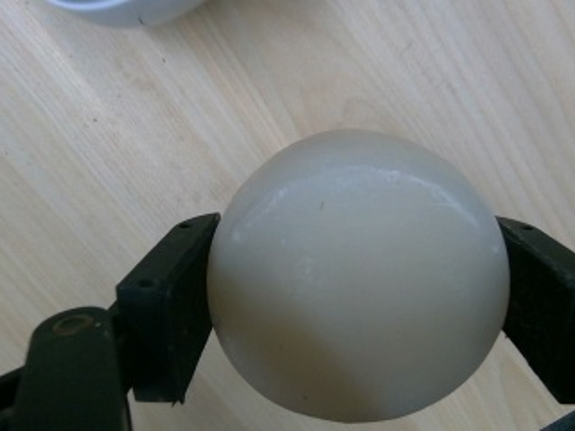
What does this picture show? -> It shows a close-up of a greyish-white, ball-like object between the black jaws of a gripper, over a pale wooden surface.
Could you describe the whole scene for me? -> A smooth, round, off-white object like a ball sits between two black gripper jaws above a light wood-grain surface. At the top left, the edge of a pale, rounded item that looks like a bowl or cup is partly in view. Some small dark specks are scattered on the surface.
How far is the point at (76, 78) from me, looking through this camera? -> 18.4 centimetres.
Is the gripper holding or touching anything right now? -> Yes, it has a smooth, off-white, ball-like object between its jaws.
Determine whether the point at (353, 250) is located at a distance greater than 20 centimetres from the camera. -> No.
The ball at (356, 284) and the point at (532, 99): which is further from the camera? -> The point at (532, 99).
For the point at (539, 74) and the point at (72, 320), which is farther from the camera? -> The point at (539, 74).
